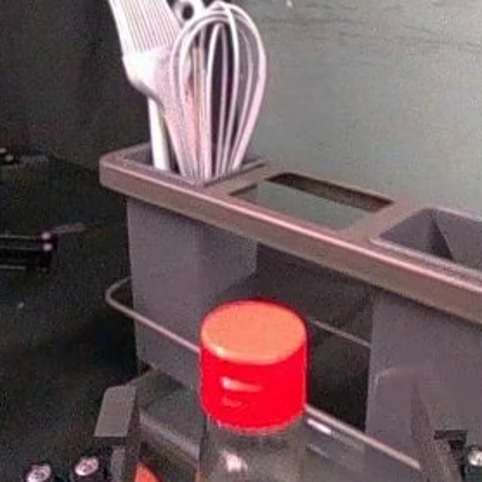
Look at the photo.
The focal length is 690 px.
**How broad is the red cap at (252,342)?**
2.7 cm.

